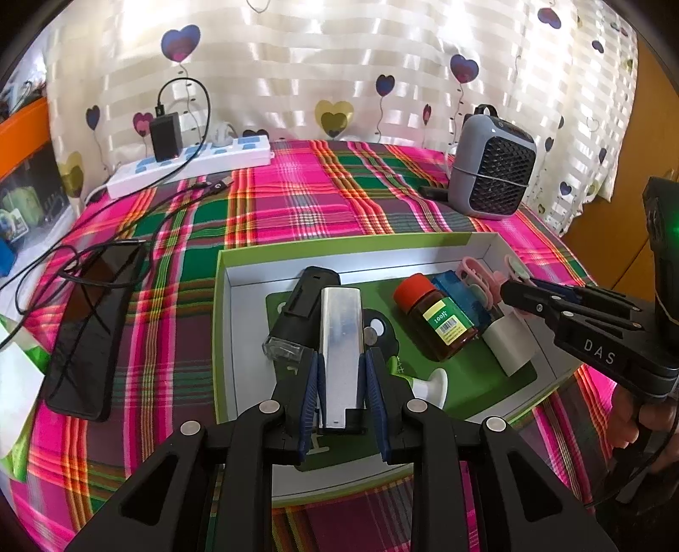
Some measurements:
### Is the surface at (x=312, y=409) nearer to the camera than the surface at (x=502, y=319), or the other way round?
The surface at (x=312, y=409).

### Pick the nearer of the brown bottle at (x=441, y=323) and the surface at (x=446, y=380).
The surface at (x=446, y=380).

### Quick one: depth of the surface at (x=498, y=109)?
Around 375 millimeters.

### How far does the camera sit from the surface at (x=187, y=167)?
Around 282 millimeters.

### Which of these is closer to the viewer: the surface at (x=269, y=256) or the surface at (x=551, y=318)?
The surface at (x=551, y=318).

